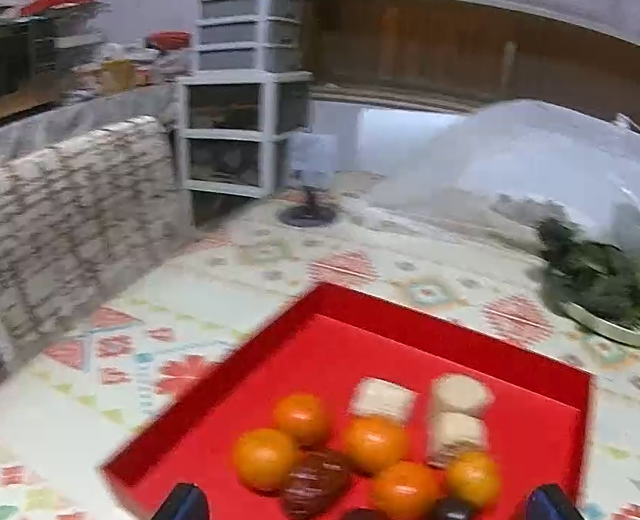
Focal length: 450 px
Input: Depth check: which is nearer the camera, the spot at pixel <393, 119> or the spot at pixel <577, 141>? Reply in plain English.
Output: The spot at pixel <577, 141> is nearer the lens.
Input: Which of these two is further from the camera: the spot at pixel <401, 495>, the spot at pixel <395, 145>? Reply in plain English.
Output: That would be the spot at pixel <395, 145>.
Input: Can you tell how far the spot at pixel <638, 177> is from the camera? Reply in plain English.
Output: 53.5 cm or so.
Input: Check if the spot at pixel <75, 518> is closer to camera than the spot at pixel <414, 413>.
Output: Yep.
